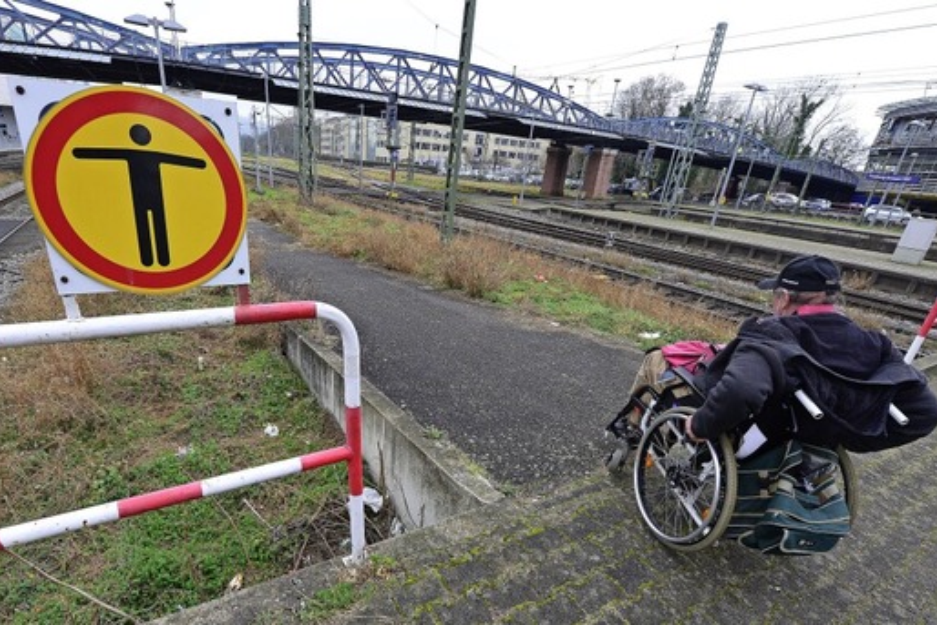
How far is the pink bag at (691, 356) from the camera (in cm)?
263.5
